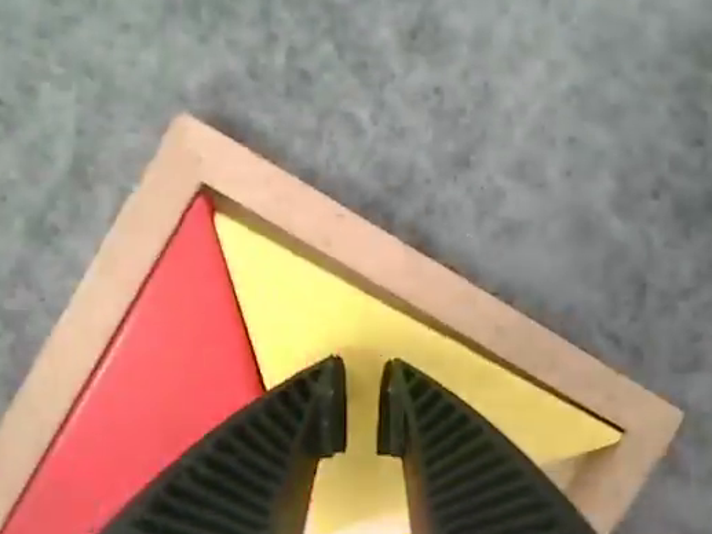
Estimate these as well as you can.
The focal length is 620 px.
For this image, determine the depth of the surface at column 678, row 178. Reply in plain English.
About 13.2cm from the camera.
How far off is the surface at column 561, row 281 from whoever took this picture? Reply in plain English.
It's 13.4cm away.
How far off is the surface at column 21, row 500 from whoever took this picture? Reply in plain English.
12.5cm.
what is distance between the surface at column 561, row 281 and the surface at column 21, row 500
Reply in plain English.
About 11.8cm apart.
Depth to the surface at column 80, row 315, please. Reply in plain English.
Close to 12.2cm.
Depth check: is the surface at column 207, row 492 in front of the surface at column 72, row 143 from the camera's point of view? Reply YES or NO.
YES.
